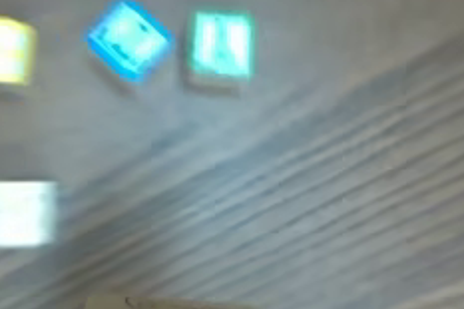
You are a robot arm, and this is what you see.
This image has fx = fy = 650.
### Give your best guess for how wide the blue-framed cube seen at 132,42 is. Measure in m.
Roughly 0.037m.

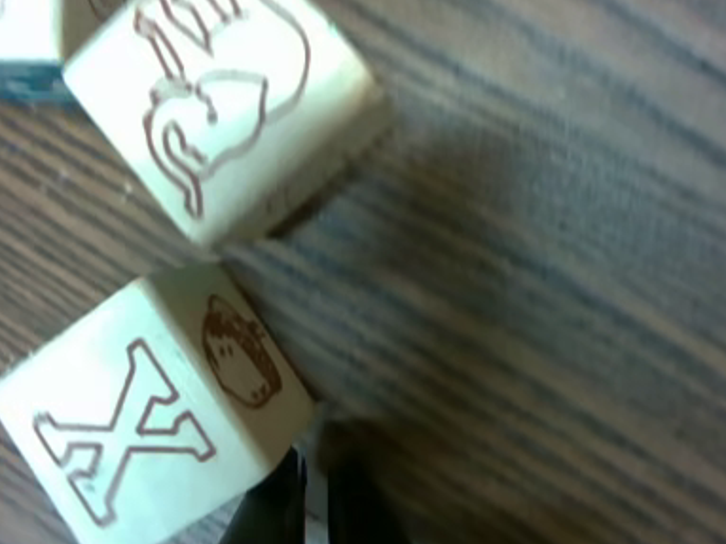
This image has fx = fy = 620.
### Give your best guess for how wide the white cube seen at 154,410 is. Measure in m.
Roughly 0.038m.

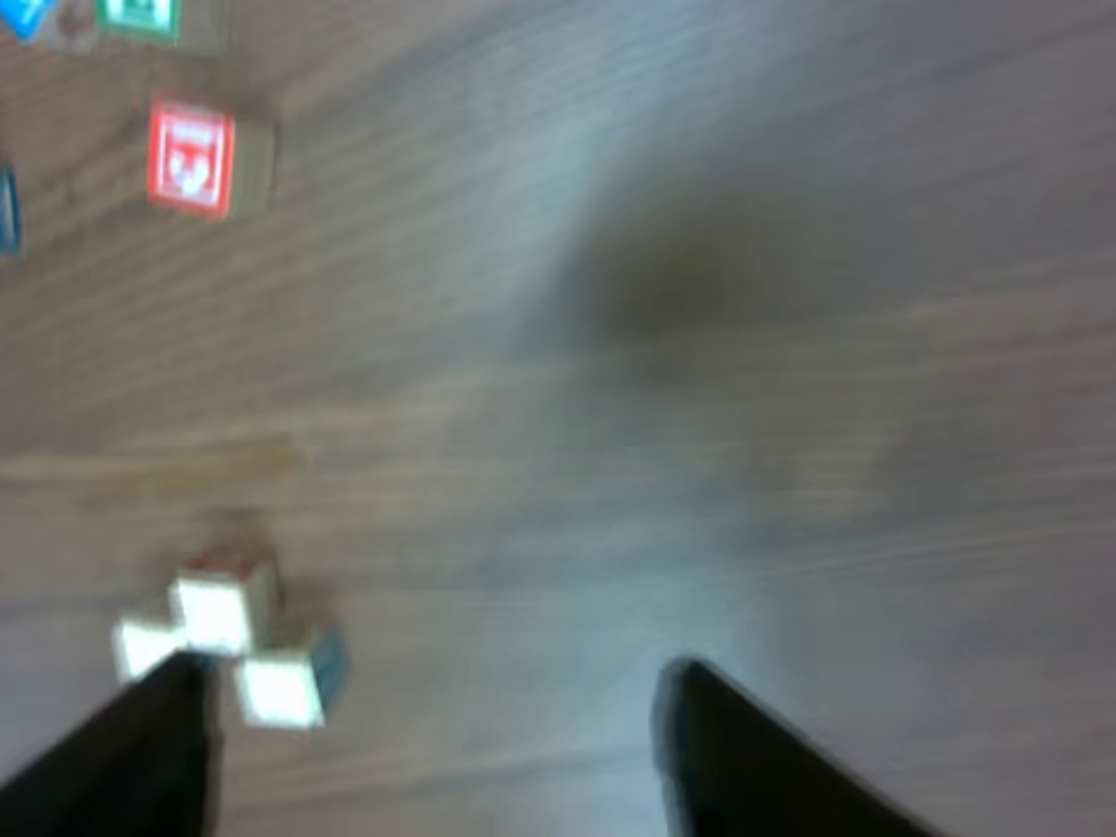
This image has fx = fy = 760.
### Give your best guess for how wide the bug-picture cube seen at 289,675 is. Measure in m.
Roughly 0.046m.

